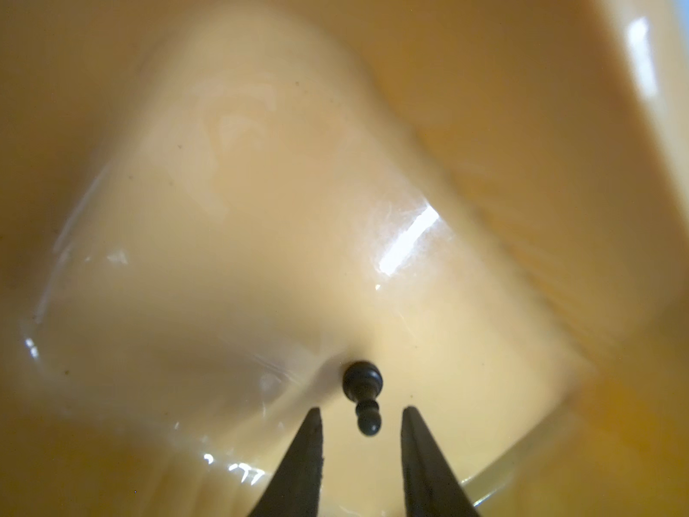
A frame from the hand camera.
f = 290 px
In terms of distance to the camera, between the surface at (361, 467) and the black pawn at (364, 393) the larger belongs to the surface at (361, 467).
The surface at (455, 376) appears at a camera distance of 122 mm.
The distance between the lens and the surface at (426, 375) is 120 mm.
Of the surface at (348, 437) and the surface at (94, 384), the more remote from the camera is the surface at (348, 437).
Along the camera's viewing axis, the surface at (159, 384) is 108 mm out.
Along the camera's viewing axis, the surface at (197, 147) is 81 mm out.
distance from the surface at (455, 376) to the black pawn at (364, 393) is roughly 45 mm
